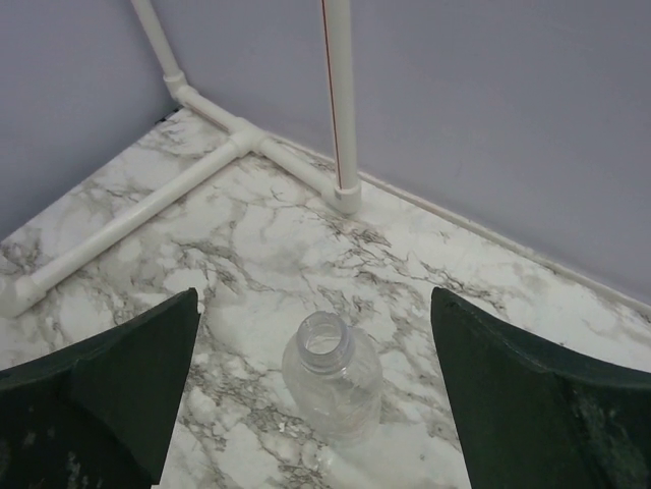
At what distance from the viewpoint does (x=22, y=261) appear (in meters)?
0.51

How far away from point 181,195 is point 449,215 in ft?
1.17

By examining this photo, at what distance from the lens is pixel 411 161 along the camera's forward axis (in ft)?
1.60

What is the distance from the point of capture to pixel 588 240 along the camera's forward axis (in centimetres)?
41.6

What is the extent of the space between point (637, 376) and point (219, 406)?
38.4cm

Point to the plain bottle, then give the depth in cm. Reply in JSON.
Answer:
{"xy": [331, 382], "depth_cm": 22.4}

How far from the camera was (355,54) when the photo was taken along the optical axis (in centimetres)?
42.1

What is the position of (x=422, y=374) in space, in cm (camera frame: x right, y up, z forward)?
(9.3, -12.6, 39.4)

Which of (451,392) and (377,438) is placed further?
(377,438)

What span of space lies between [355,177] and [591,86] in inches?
9.33

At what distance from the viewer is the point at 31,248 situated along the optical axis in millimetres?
523

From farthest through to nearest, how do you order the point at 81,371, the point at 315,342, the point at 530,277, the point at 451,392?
1. the point at 530,277
2. the point at 315,342
3. the point at 451,392
4. the point at 81,371

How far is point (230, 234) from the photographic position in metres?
0.51

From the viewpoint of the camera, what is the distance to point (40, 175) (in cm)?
57.0

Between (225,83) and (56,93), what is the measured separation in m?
0.23

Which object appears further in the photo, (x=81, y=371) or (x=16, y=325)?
(x=16, y=325)

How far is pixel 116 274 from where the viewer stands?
19.24 inches

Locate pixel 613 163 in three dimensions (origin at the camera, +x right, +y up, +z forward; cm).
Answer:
(24.7, 7.2, 34.1)
